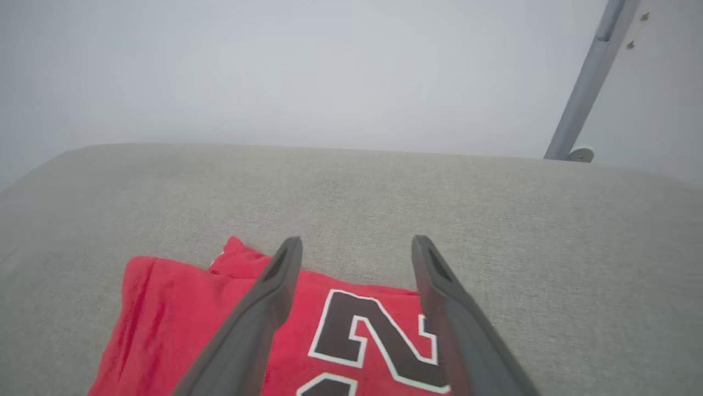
Measured point to point, the metal post at pixel (x=587, y=94) and the spot at (x=152, y=149) are 769 mm apart.
Measured point to point, the spot at (x=509, y=143) and the spot at (x=582, y=62) are 163 mm apart.
Measured point to point, the spot at (x=374, y=364) and the spot at (x=358, y=135) are 484 mm apart.
Measured point to point, the spot at (x=548, y=320) and the spot at (x=383, y=109) are 433 mm apart.
The camera is separated from the metal post at pixel (x=587, y=94) by 438 mm.
Looking through the camera, the spot at (x=509, y=143) is about 516 mm away.
The estimated depth of the spot at (x=548, y=320) from the camera is 190 mm.
